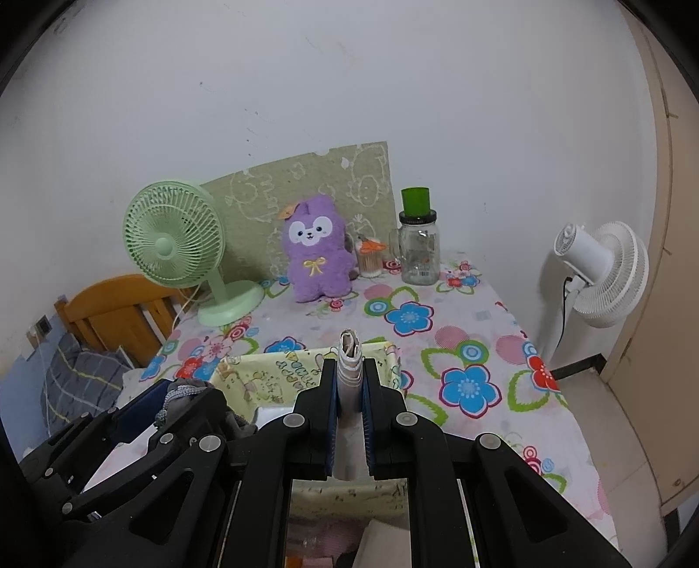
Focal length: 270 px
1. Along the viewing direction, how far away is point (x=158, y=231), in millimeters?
367 millimeters
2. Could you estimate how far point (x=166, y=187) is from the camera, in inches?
13.5 inches
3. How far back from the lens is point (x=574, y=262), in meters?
0.456 meters
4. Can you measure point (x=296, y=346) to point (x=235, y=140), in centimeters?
46.9 centimeters
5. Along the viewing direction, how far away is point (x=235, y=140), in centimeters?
48.8 centimeters
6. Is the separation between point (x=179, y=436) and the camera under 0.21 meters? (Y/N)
Y
